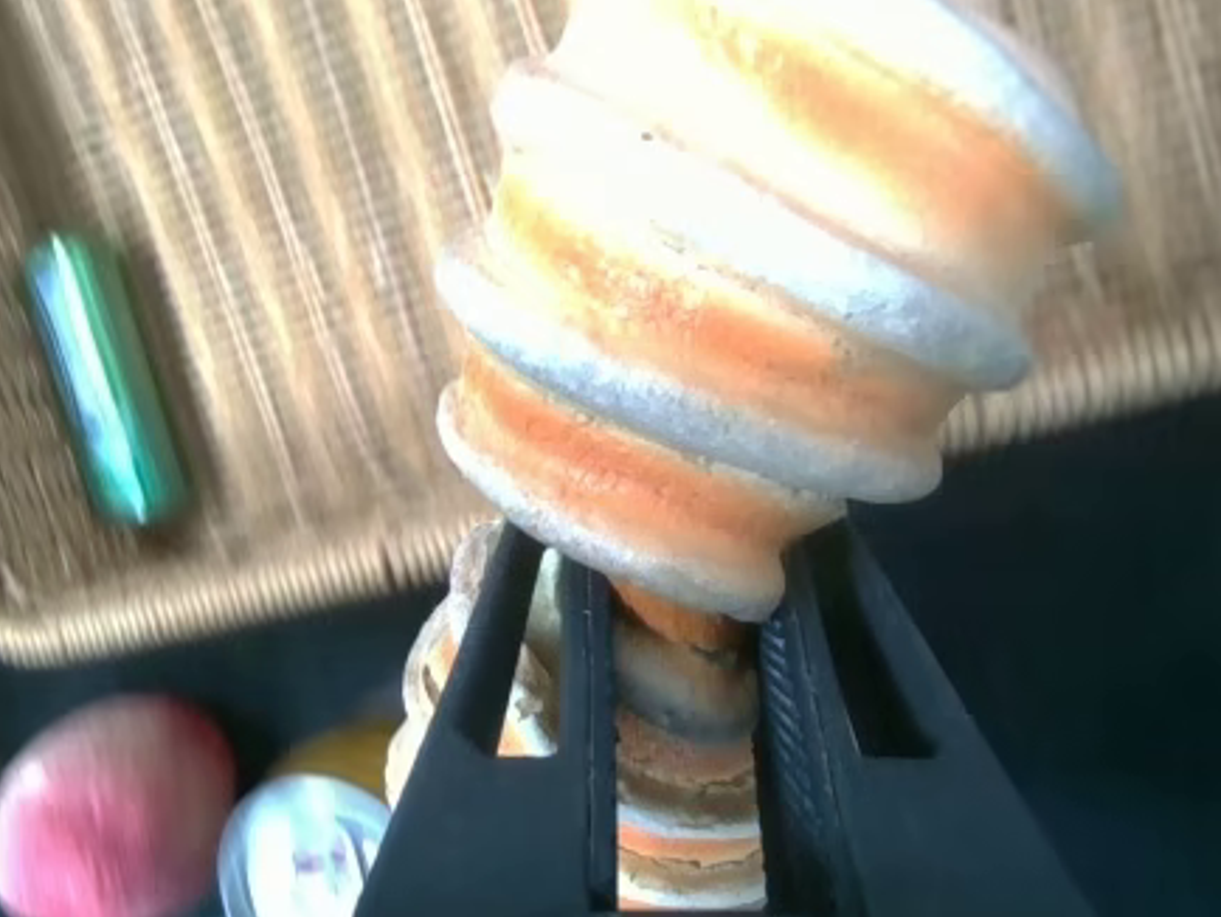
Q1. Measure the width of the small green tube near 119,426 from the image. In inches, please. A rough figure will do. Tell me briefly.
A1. The true width of the small green tube near 119,426 is 1 in.

